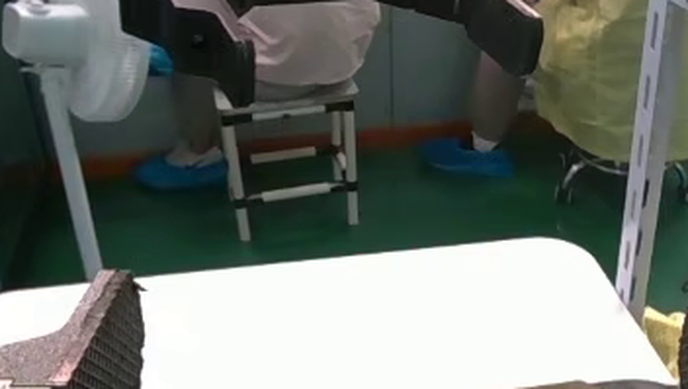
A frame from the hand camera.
Operator: What depth does the camera see the surface at [102, 131] at?
Robot: Approx. 2.70 meters.
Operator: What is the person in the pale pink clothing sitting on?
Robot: The person is sitting on a white stool with black joints.
Operator: the surface at [223, 241] further from lens than the spot at pixel [393, 339]
Robot: Yes.
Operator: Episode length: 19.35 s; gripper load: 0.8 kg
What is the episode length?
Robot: 19.35 s
Operator: In this photo, does the surface at [323, 131] lie less than 5.5 meters from the point the shot was taken from?
Robot: Yes.
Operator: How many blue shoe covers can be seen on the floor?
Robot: Two
Operator: distance the surface at [405, 157] and the surface at [102, 131]
Robot: Approx. 0.96 meters.
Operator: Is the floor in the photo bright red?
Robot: No, the floor is green.
